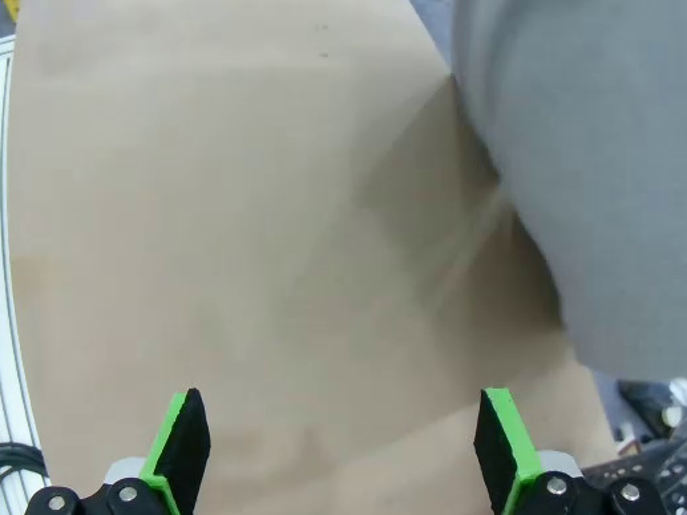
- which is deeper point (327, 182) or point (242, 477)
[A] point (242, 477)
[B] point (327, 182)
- B
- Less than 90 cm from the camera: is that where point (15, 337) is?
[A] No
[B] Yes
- B
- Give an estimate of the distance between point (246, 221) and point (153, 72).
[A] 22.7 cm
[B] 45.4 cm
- A
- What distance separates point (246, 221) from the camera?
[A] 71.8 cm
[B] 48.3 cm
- B
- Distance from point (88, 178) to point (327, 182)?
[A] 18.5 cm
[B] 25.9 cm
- B
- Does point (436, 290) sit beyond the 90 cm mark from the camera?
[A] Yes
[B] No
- B
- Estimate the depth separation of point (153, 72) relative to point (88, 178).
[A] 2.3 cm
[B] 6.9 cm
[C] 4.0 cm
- B
